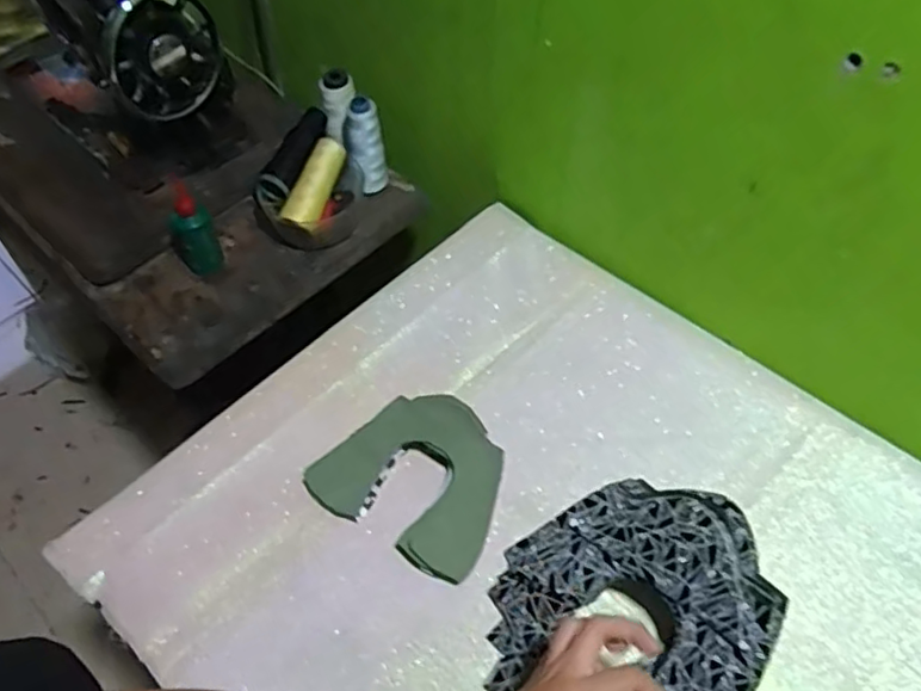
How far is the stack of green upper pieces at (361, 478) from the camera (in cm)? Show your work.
Edges: (309, 466), (472, 571)
Actual size ≈ 17.6 cm
Size in the image = √((472 - 309)² + (571 - 466)²) = 194 px
Focal length ≈ 720 px
Distance = focal length · actual size / size in the image = 720 · 17.6 / 194 = 65.3 cm
